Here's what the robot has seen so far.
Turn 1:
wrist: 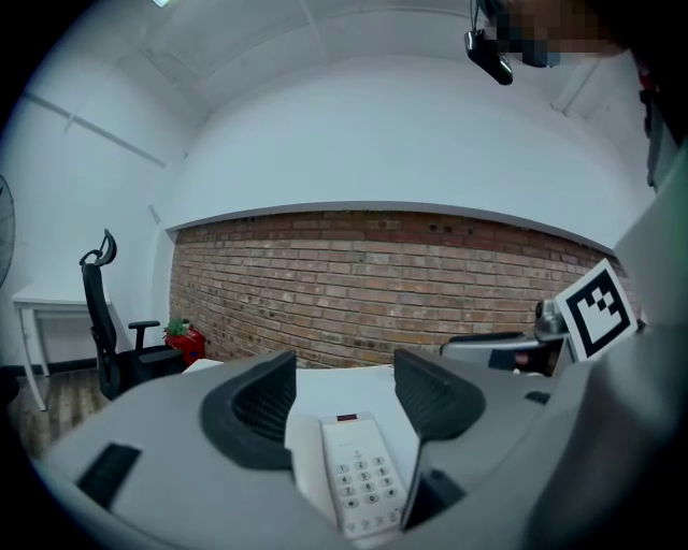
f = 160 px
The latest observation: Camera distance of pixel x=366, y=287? 74.4 centimetres
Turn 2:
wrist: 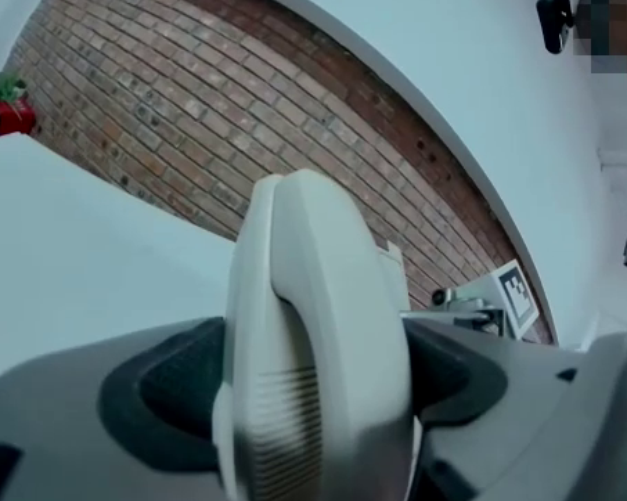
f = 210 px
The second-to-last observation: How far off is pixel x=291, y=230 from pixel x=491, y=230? 104.3 centimetres
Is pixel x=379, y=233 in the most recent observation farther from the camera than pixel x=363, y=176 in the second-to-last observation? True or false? true
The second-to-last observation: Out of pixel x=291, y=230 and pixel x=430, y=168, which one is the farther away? pixel x=291, y=230
